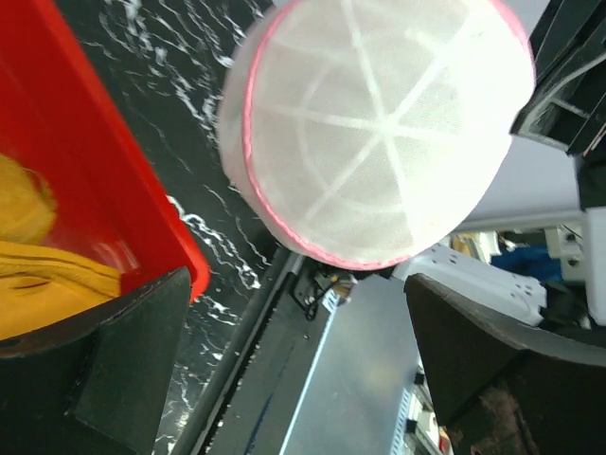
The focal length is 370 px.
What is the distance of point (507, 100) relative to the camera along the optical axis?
0.188 metres

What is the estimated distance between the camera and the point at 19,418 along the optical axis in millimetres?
61

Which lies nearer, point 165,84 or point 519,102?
point 519,102

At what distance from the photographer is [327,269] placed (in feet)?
1.932

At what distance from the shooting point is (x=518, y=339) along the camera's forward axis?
0.265 ft

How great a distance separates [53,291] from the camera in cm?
26.0

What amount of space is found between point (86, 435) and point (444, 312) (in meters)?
0.096

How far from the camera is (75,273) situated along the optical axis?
0.264m

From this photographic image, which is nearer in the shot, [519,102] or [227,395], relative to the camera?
[519,102]

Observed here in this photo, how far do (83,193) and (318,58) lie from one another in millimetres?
263

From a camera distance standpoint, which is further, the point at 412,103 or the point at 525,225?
the point at 525,225

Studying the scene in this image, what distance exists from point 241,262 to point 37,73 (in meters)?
0.285

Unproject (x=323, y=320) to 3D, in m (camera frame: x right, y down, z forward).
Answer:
(0.031, 0.147, 0.605)

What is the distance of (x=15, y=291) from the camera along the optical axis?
24.3cm

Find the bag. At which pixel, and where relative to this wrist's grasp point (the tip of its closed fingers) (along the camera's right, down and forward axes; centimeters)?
[379, 132], offset (3.8, -6.6, 2.6)

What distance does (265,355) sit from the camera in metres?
0.493

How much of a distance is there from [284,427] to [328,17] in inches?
19.62

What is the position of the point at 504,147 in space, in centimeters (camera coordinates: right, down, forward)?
(11.0, -4.6, 20.1)
